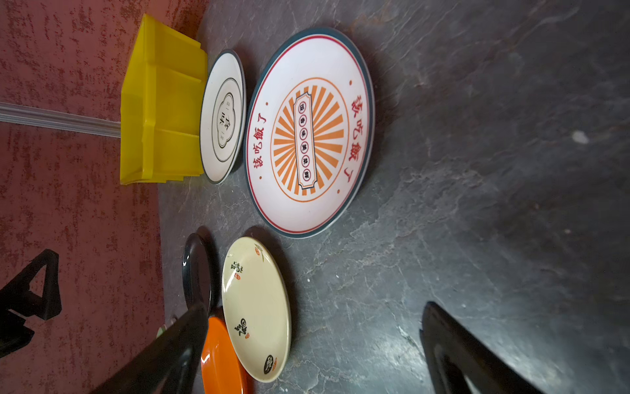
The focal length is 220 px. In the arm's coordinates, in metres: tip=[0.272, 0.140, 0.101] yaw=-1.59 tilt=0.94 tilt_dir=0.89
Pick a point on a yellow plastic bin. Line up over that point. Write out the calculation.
Yellow plastic bin: at (167, 70)
Spot straight below the gripper: (402, 272)
Gap right in the image ≈ -0.345 m
Gap up in the image ≈ 0.251 m
Image right, in the arm's axes = (cos(yaw), sin(yaw)) = (cos(-1.59), sin(-1.59)) = (-0.019, -1.000)
Image up, in the arm's axes = (-sin(yaw), cos(yaw)) = (1.000, -0.019)
Move = gap right × image right + gap up × image up = -0.345 × (-0.019, -1.000) + 0.251 × (1.000, -0.019) = (0.258, 0.340) m
New position = tip + move = (0.272, 0.140) + (0.258, 0.340) = (0.530, 0.480) m
Length of the move = √(0.258² + 0.340²) = 0.427 m
Lined up before the move (within 0.02 m)? 0.427 ≥ 0.02, so no
